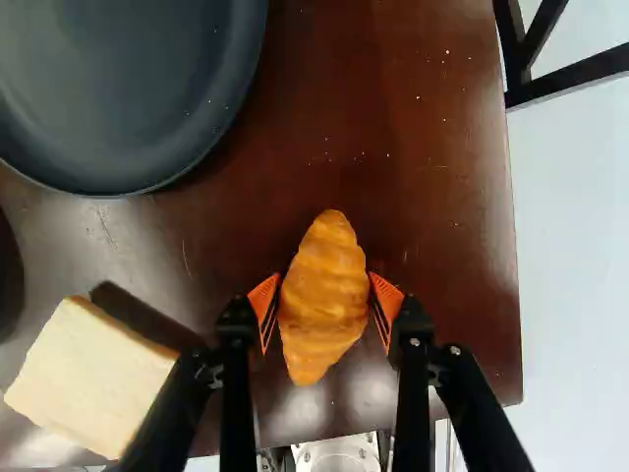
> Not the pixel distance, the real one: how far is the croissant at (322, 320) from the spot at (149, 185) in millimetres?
About 155 mm
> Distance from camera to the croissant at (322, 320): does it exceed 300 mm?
No
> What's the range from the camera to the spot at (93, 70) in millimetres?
About 155 mm
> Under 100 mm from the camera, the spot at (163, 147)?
No
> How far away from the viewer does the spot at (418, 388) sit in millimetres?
About 101 mm
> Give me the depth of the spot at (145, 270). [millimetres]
About 200 mm
